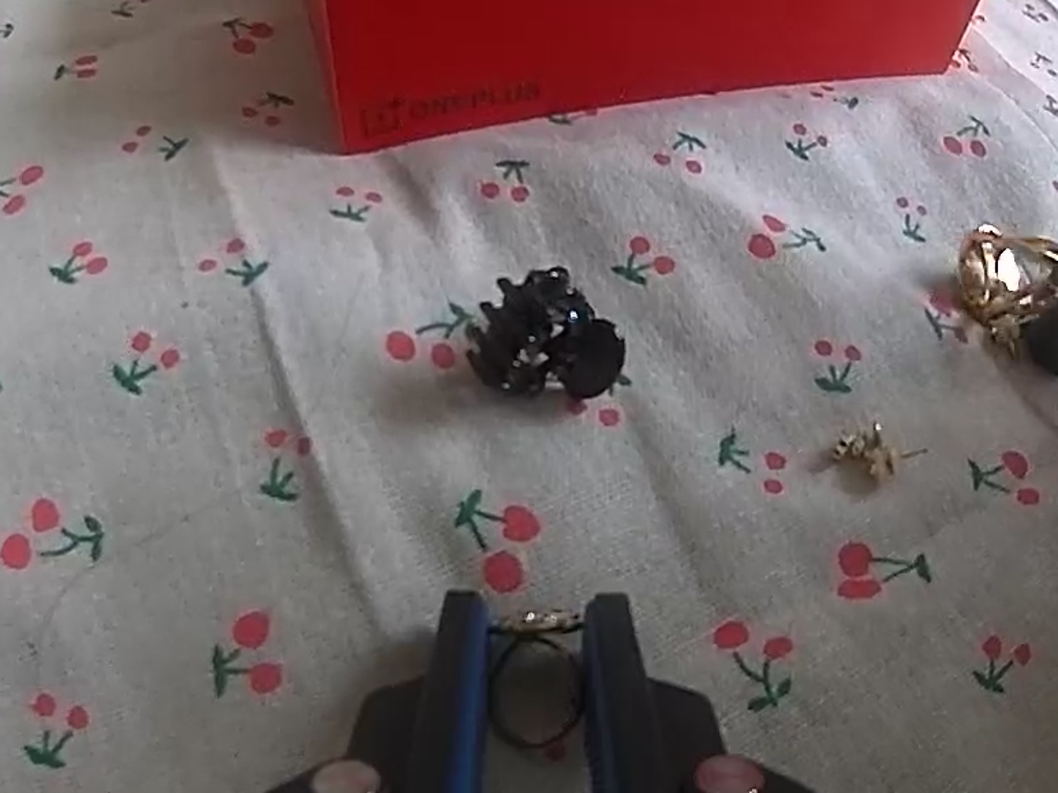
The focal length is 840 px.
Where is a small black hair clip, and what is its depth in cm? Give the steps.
Pixel: (539, 337)
Edge pixels: (478, 325), (623, 338)
Size in pixels = sqrt((623 - 478)**2 + (338 - 325)**2) = 146 px
Physical size ~ 2.5 cm
Depth = focal length * physical size / size in pixels = 840 * 2.5 / 146 = 14.4 cm
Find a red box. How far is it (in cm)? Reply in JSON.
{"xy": [516, 11], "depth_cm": 15.9}
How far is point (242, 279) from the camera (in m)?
0.150
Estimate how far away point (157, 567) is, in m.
0.124
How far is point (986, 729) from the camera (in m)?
0.118
